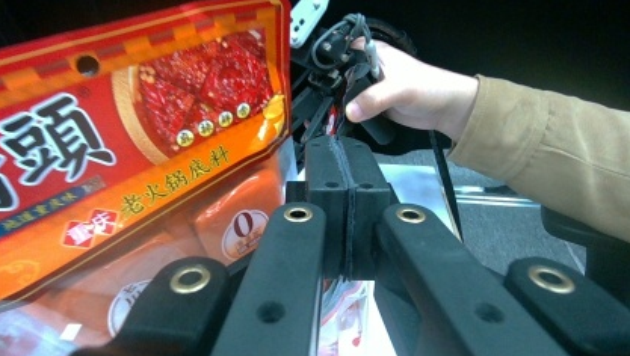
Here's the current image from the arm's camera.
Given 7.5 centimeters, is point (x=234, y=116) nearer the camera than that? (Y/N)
N.

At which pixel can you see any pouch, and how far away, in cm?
(x=129, y=141), 14 centimeters

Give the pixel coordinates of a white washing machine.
The camera can't see the white washing machine from here.

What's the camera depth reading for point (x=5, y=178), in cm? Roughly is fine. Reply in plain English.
It's 12 centimeters away.

